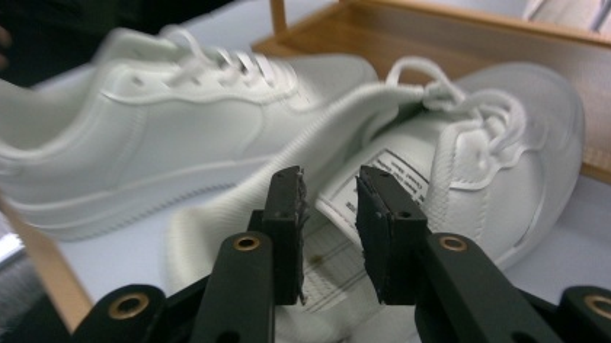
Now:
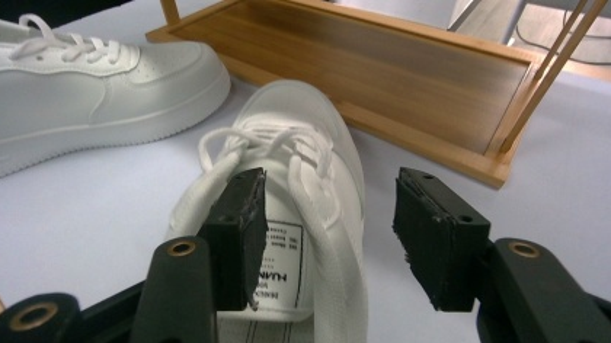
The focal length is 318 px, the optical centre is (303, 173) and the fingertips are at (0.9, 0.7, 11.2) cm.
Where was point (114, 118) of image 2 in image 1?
[263, 152]
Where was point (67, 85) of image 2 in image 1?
[223, 114]
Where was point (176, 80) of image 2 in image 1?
[339, 105]
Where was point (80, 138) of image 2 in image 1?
[220, 176]
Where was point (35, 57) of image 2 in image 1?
[192, 81]
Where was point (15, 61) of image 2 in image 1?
[172, 87]
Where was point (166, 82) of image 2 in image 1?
[329, 107]
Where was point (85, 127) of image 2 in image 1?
[230, 163]
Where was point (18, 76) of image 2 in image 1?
[174, 105]
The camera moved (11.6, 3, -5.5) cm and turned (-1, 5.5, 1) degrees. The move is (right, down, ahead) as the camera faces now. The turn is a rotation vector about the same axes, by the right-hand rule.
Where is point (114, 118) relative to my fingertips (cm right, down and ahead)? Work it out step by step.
In image 1: (263, 152)
Lens distortion: small
With the camera's turn undone = (263, 152) rotated by (1, -5.5, -1) degrees = (231, 147)
Shift in x = 231 - 114 = 117 px
Pixels from centre = 231 - 303 = -72 px
Depth = (focal length * move right - pixels from centre * move ahead) / shift = (318 * 11.6 - (-72) * (-5.5)) / 117 = (3688.8 - 396) / 117 = 3292.8 / 117 = 28.1 cm
Right of the camera ≈ -16.9 cm
Down from the camera ≈ -5.0 cm
From the fingertips = (right, down, depth) - fingertips = (-16.9, -5.0, 28.1) - (0.9, 0.7, 11.2) = (-17.8, -5.7, 16.9) cm
Between the fingers? no
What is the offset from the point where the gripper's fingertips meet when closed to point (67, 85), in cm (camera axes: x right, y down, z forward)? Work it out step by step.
In image 1: (223, 114)
Lens distortion: small
With the camera's turn undone = (223, 114) rotated by (1, -5.5, -1) degrees = (188, 108)
Shift in x = 188 - 67 = 121 px
Pixels from centre = 188 - 303 = -115 px
Depth = (focal length * move right - pixels from centre * move ahead) / shift = (318 * 11.6 - (-115) * (-5.5)) / 121 = (3688.8 - 632.5) / 121 = 3056.3 / 121 = 25.3 cm
Right of the camera ≈ -19.0 cm
Down from the camera ≈ -7.2 cm
From the fingertips = (right, down, depth) - fingertips = (-19.0, -7.2, 25.3) - (0.9, 0.7, 11.2) = (-19.9, -7.9, 14.1) cm
Between the fingers? no
